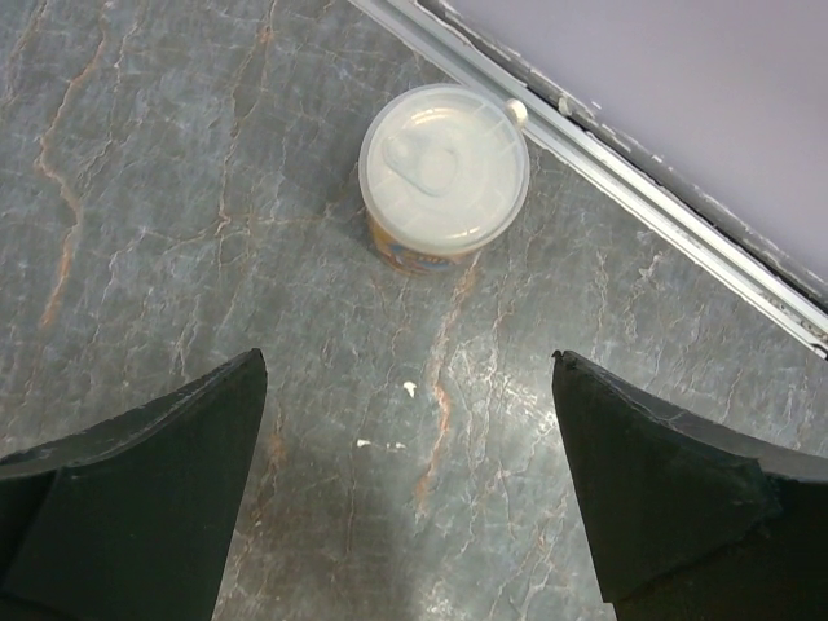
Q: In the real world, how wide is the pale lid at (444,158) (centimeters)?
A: 6 cm
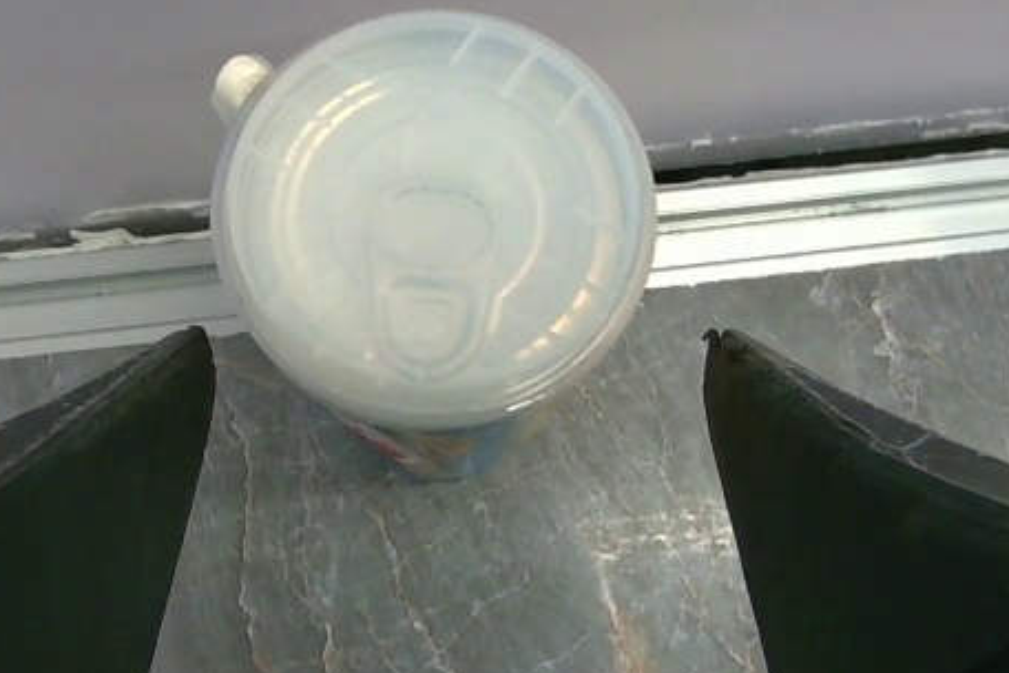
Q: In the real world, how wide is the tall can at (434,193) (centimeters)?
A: 6 cm
